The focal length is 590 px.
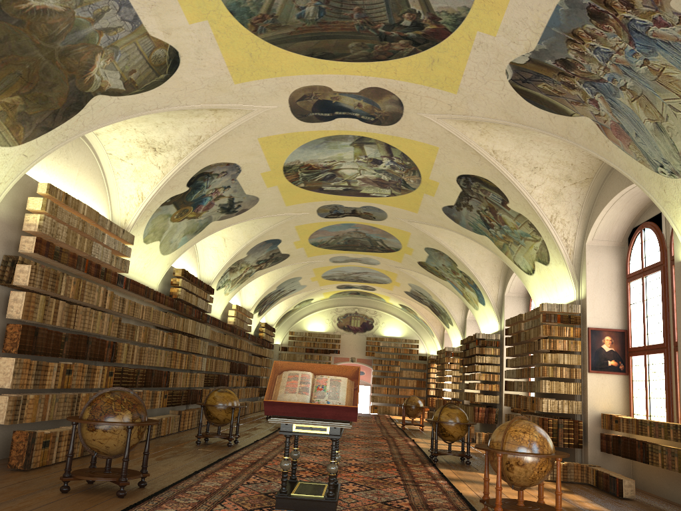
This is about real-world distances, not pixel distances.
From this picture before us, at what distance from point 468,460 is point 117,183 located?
35.1 ft

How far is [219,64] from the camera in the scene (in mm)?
10568

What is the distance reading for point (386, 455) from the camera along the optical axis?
584 inches

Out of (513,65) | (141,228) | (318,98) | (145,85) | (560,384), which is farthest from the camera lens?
(141,228)

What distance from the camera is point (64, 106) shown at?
9.68 metres

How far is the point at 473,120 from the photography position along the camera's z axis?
11.8m

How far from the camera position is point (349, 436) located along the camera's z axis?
1934cm

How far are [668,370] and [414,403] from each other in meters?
14.8

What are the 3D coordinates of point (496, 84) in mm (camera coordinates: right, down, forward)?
(2713, -3184, 10258)

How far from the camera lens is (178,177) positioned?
46.3 feet

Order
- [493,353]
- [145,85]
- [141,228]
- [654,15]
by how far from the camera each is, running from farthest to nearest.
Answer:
1. [493,353]
2. [141,228]
3. [145,85]
4. [654,15]

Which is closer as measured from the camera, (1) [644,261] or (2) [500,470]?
(2) [500,470]

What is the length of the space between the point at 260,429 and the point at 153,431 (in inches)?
222

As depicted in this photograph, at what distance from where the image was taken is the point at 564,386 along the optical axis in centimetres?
1300

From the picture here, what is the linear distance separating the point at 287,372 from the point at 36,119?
18.9 feet

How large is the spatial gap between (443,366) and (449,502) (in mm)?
20707

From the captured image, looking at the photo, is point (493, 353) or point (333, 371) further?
point (493, 353)

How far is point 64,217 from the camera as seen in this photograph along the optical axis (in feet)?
35.6

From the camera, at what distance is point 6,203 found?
33.3ft

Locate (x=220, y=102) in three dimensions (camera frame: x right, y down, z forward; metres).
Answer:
(-2.40, -3.30, 11.80)

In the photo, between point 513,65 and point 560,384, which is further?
point 560,384

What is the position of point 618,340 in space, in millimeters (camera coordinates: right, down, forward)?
(6188, 1627, 13142)

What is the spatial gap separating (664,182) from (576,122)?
1.74m
